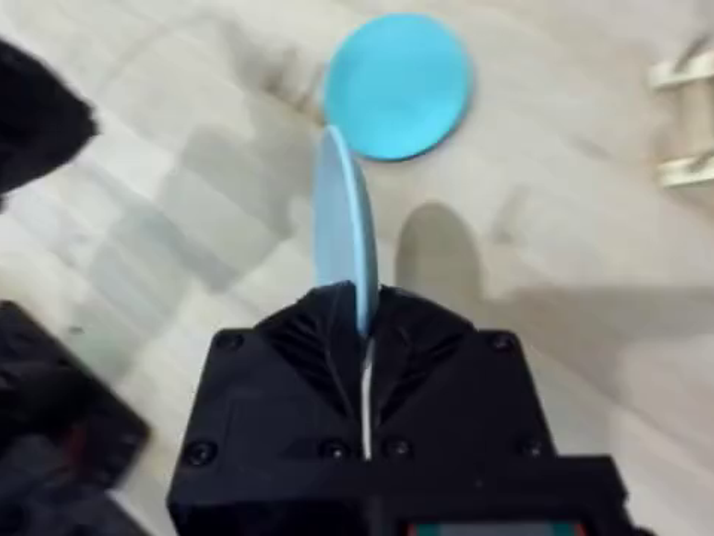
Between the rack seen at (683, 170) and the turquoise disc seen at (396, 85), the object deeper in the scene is the turquoise disc.
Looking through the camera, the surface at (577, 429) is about 38 cm away.
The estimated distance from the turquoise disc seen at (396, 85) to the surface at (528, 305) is 20 cm.
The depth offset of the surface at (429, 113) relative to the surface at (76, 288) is -8 cm.
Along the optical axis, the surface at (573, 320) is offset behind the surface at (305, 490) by 29 cm.
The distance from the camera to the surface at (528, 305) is 40 cm.
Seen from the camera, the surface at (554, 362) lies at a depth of 39 cm.
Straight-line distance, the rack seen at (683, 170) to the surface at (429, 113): 18 cm.
